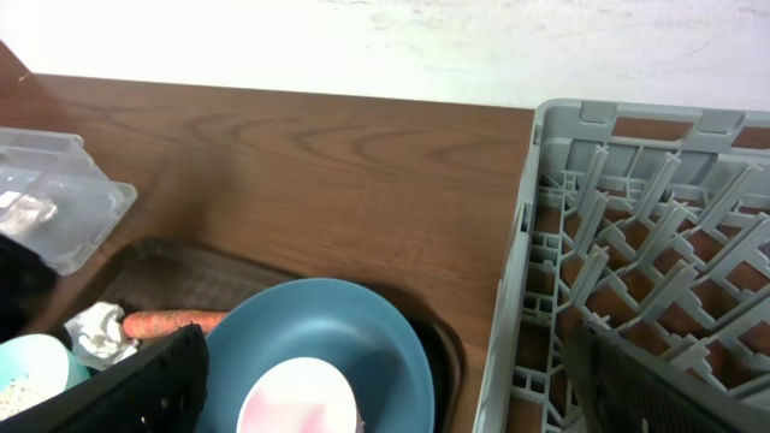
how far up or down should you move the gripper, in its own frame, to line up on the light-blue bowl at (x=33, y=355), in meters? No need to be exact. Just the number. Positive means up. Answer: -0.18
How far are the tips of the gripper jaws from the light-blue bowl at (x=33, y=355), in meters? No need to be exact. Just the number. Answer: 0.40
